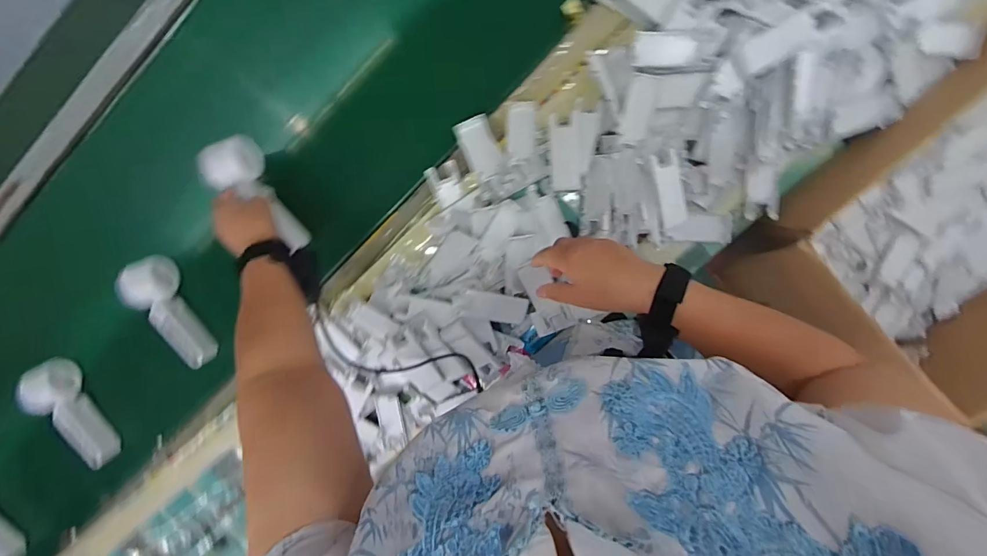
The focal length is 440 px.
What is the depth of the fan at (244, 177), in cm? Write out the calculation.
Endpoints: (226, 137), (292, 251)
Physical size ≈ 17.7 cm
Apparent size = √((292 − 226)² + (251 − 137)²) = 132 px
Distance = focal length × physical size ÷ apparent size = 440 × 17.7 ÷ 132 = 59.0 cm
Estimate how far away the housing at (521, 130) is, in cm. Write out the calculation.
Endpoints: (521, 101), (521, 159)
Physical size ≈ 7.8 cm
Apparent size = 159 − 101 = 58 px
Distance = focal length × physical size ÷ apparent size = 440 × 7.8 ÷ 58 = 59.2 cm
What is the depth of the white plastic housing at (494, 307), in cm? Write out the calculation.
Endpoints: (460, 300), (527, 313)
Physical size ≈ 9.6 cm
Apparent size = √((527 − 460)² + (313 − 300)²) = 68 px
Distance = focal length × physical size ÷ apparent size = 440 × 9.6 ÷ 68 = 62.1 cm
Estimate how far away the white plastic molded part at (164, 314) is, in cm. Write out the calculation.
Endpoints: (137, 260), (194, 369)
Physical size ≈ 18.8 cm
Apparent size = √((194 − 137)² + (369 − 260)²) = 123 px
Distance = focal length × physical size ÷ apparent size = 440 × 18.8 ÷ 123 = 67.3 cm
